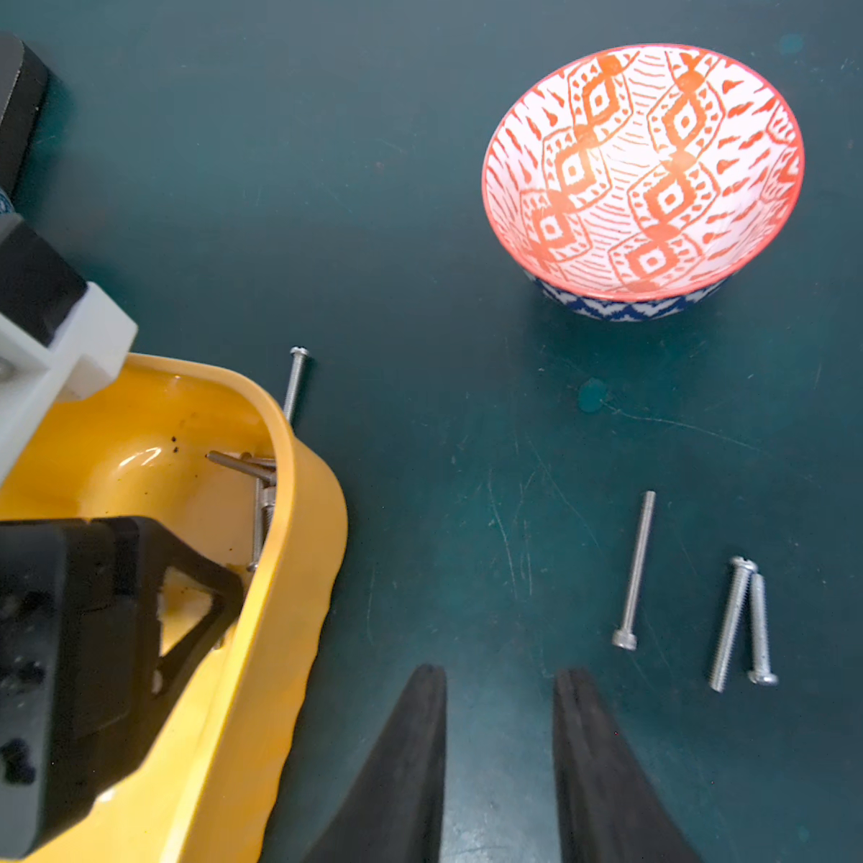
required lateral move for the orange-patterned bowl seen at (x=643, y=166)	Right.
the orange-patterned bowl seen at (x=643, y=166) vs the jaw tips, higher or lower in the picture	Higher.
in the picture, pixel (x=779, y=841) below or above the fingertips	Below.
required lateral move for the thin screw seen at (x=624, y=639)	Right.
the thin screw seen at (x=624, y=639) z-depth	18 cm.
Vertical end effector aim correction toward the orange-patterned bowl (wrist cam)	Up.
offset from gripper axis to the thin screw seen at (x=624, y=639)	Right by 5 cm, down by 6 cm.
